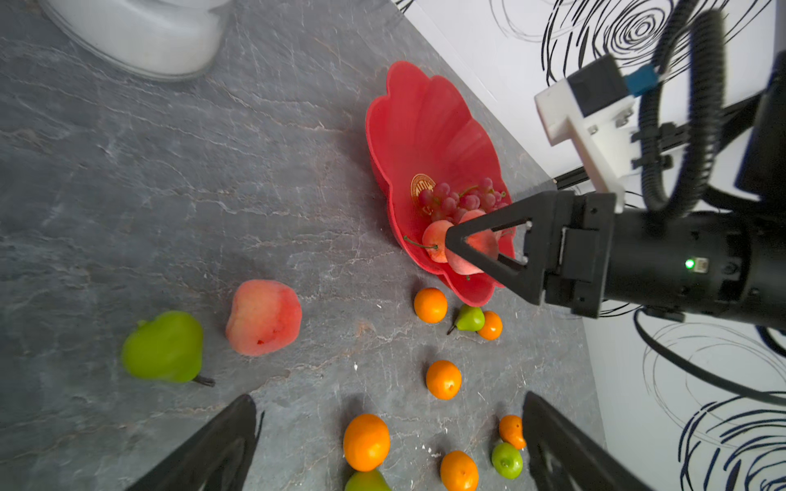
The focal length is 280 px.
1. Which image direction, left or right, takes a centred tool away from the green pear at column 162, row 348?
right
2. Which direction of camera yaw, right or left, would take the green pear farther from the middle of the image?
right
